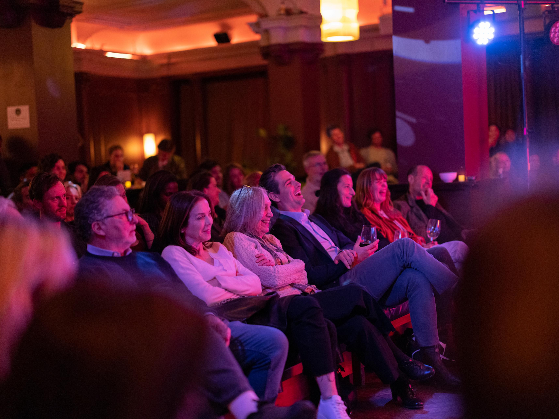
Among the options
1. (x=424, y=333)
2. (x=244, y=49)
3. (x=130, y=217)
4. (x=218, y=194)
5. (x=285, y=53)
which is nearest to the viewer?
(x=130, y=217)

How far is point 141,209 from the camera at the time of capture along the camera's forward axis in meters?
4.07

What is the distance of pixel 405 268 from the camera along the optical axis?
3.41 meters

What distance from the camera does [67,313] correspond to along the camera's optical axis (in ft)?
4.32

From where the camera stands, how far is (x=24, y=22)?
6213 mm

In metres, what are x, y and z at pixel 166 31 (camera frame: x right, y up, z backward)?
(-2.09, 3.27, -11.60)

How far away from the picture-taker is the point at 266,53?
906 centimetres

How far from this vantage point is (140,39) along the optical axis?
11.7 m

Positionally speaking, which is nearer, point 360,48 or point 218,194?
point 218,194

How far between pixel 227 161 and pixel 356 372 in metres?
9.06

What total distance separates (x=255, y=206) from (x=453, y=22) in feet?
10.8

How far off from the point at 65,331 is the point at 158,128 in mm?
11266

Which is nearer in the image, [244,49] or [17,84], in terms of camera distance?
[17,84]

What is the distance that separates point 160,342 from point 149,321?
0.06 metres

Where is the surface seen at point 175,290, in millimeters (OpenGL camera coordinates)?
(-413, -321, -2494)

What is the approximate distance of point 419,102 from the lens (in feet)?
18.4

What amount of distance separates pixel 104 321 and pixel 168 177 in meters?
2.86

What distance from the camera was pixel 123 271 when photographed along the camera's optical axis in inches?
95.1

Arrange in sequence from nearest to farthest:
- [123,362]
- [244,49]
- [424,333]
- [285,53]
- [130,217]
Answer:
1. [123,362]
2. [130,217]
3. [424,333]
4. [285,53]
5. [244,49]

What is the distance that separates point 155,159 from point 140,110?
15.5 ft

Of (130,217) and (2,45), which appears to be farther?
(2,45)

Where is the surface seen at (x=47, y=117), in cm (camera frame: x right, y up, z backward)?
(-237, 94, -643)

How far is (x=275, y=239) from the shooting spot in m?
3.33
